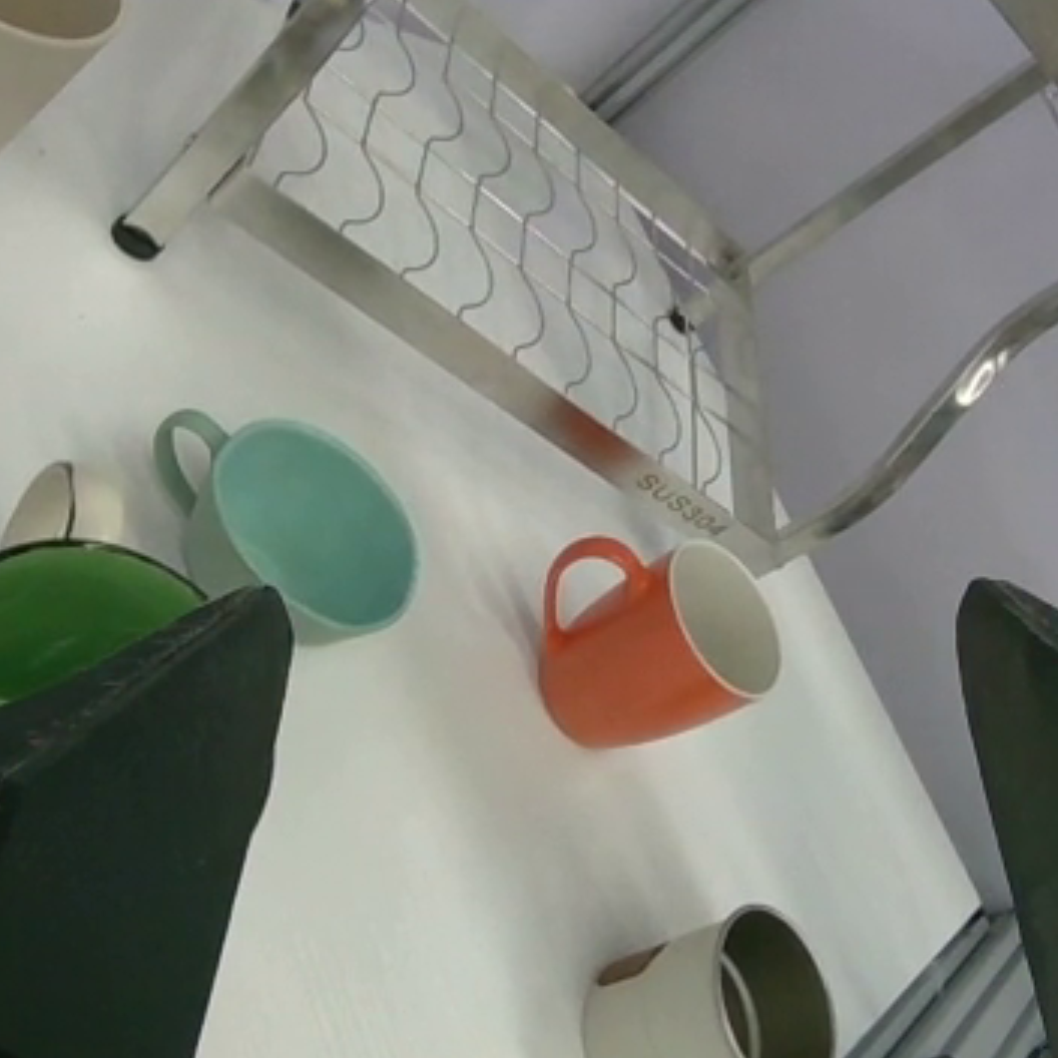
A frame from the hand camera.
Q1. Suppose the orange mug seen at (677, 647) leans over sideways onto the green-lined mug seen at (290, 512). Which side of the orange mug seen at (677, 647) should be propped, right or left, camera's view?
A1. left

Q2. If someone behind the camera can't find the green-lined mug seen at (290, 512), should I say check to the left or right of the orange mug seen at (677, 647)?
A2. left

